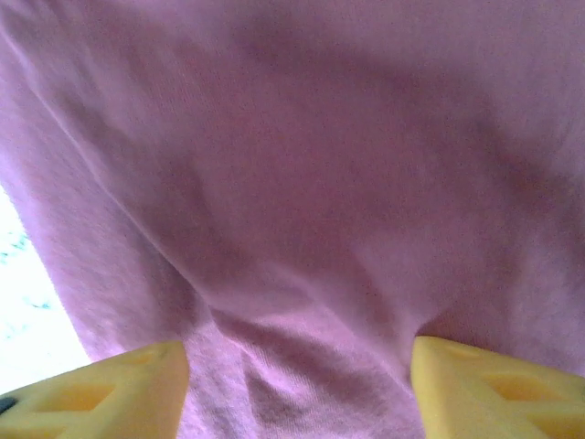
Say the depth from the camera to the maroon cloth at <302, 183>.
Roughly 3.5 in.
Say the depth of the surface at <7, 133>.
Roughly 3.7 in.
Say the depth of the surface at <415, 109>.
Roughly 3.2 in.
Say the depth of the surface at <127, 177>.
Roughly 3.6 in.
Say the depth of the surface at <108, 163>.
Roughly 3.6 in.
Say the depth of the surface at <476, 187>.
Roughly 3.3 in.
